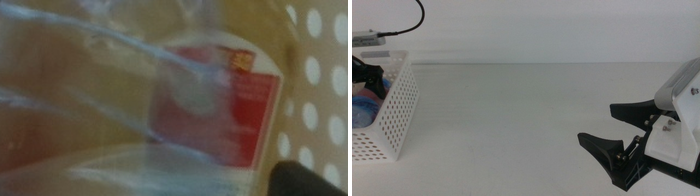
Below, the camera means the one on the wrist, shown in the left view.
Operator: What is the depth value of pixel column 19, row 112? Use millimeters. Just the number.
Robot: 206
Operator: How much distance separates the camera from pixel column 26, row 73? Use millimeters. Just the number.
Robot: 204
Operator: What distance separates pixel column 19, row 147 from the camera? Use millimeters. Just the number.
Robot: 208
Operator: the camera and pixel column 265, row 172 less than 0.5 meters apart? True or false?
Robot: True.
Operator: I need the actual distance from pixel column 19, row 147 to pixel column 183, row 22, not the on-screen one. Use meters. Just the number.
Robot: 0.080
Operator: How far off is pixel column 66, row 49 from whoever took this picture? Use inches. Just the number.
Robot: 8.1
